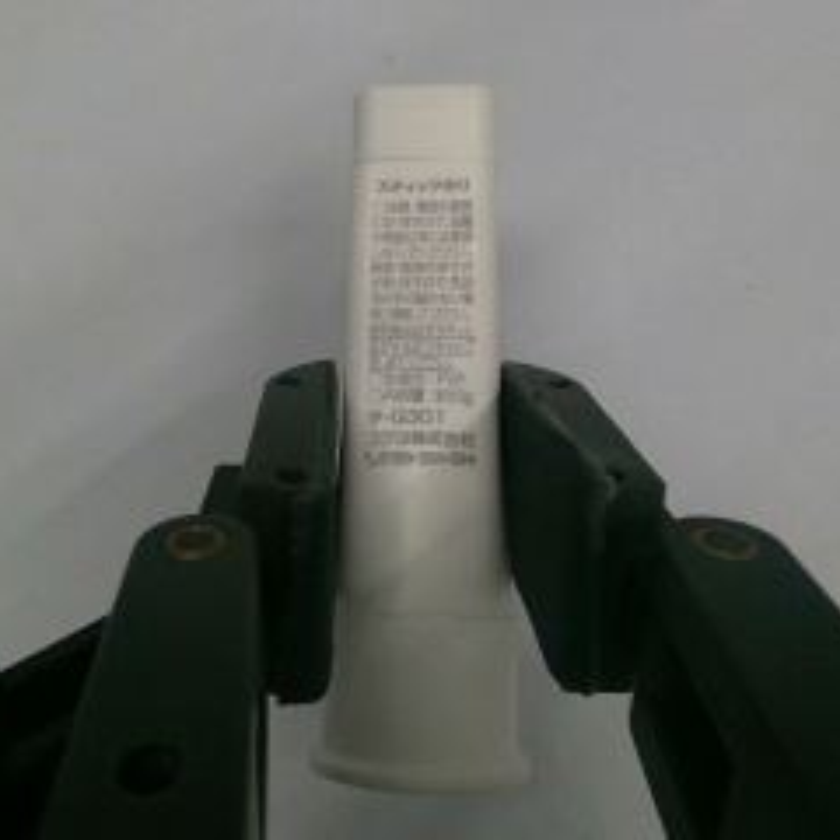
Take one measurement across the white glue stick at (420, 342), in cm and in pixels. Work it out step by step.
Actual size ≈ 9.0 cm
Edges: (420, 89), (420, 789)
Size in the image = 789 - 89 = 700 px
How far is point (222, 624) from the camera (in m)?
0.06
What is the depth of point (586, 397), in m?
0.09
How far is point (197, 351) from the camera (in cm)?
13.6
